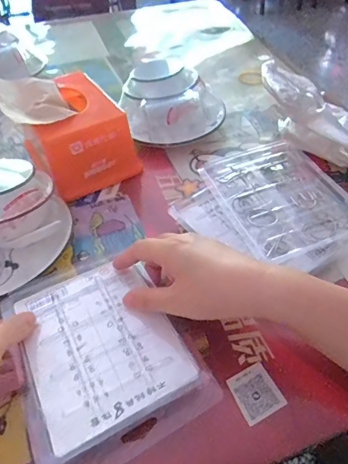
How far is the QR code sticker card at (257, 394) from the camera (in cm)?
30.5
